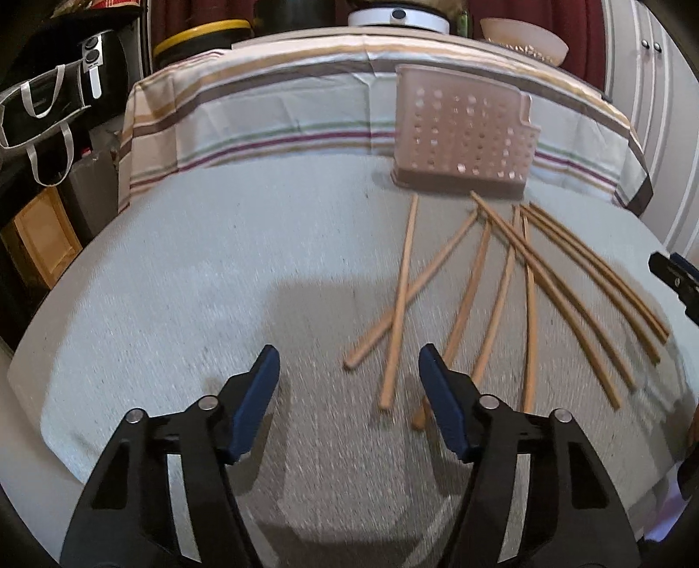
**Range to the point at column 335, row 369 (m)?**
About 0.138 m.

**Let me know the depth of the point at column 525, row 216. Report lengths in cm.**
About 25.7 cm.

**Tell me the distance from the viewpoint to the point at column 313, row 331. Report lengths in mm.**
About 156 mm.

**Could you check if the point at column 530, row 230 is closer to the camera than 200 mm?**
No.

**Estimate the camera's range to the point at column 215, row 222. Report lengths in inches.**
About 10.0 in.

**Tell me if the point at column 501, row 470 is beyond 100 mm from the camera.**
No.

